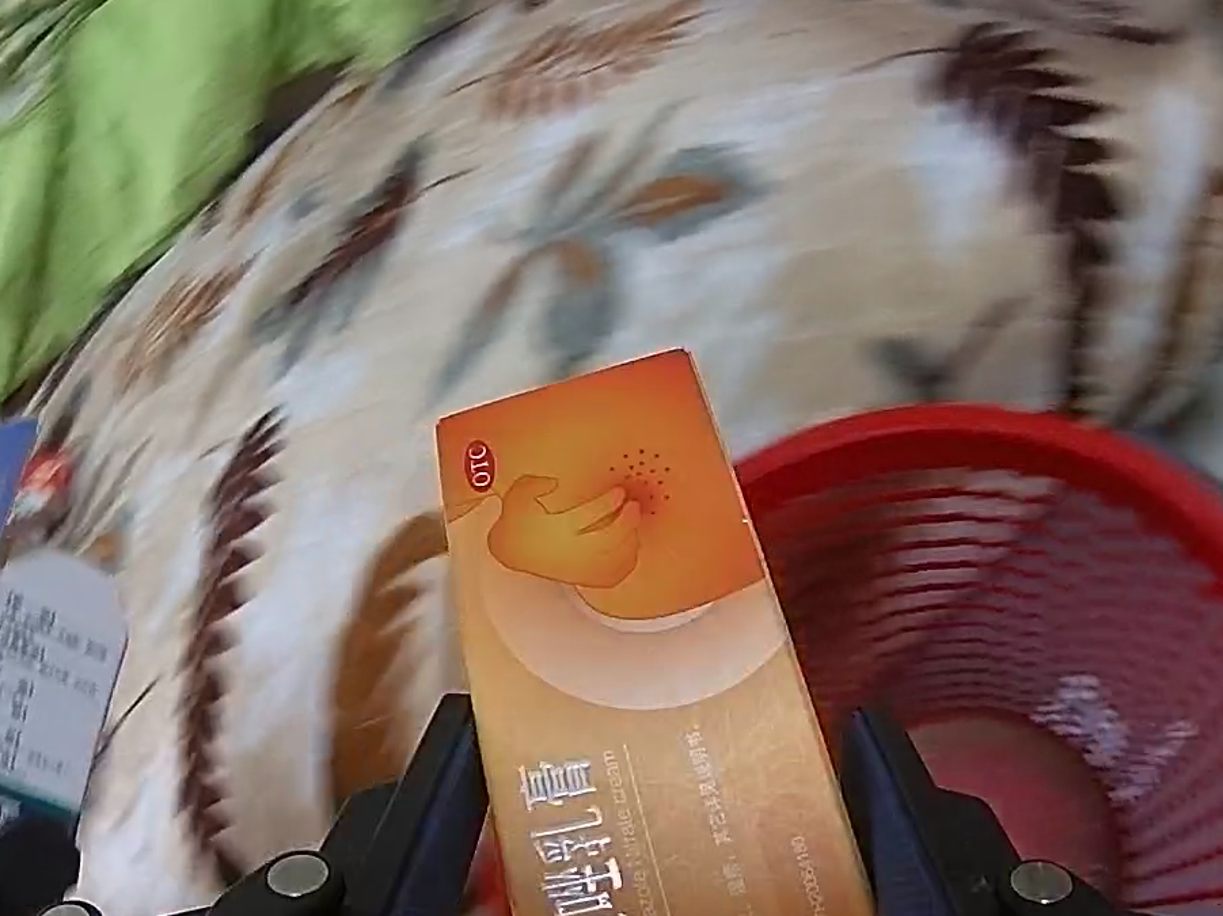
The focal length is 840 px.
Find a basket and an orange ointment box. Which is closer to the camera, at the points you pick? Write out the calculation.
Basket: at (950, 429), depth ≈ 21.0 cm
Orange ointment box: at (638, 646), depth ≈ 11.3 cm
Comparison: 11.3 < 21.0
Closer to the camera: orange ointment box
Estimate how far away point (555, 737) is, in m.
0.107
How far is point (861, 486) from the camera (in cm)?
22.9
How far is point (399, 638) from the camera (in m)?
0.269
